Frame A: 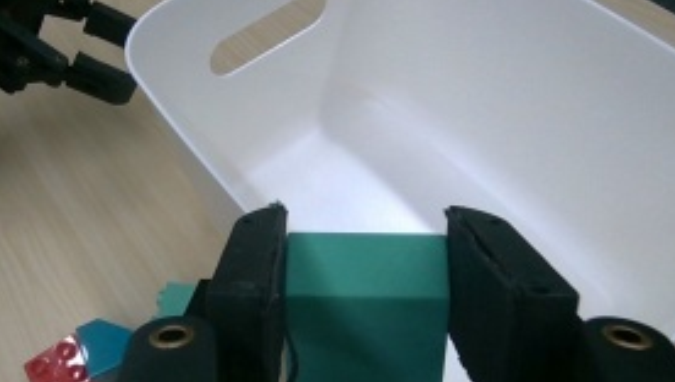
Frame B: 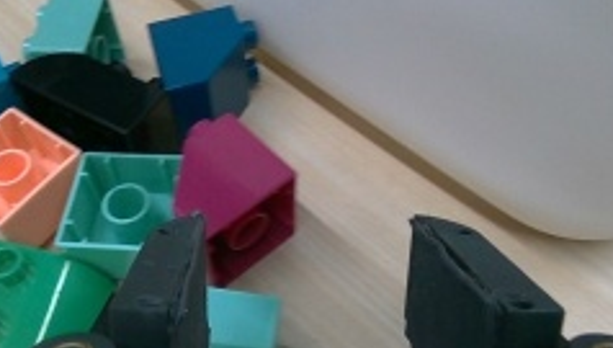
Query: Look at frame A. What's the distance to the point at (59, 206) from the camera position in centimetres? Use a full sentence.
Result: Measured from the camera, the point at (59, 206) is 36.6 cm away.
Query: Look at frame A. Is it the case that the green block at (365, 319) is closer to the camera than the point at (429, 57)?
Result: yes
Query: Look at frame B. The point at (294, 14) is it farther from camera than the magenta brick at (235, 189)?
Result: yes
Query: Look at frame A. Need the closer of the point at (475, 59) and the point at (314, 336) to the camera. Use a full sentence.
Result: Comparing the point at (475, 59) with the point at (314, 336), the nearer to the camera is the point at (314, 336).
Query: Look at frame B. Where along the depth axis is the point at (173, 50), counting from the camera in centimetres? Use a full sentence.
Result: The point at (173, 50) appears at a camera distance of 17.3 cm.
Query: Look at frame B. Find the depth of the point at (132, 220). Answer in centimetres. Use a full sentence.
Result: The range from the camera to the point at (132, 220) is 14.7 cm.
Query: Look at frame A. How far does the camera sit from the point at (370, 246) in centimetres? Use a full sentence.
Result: The point at (370, 246) lies at roughly 10.0 cm from the camera.
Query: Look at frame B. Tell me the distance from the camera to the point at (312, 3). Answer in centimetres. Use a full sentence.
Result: Looking through the camera, the point at (312, 3) is about 16.7 cm away.
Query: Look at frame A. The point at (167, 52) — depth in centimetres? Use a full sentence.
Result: The range from the camera to the point at (167, 52) is 26.7 cm.
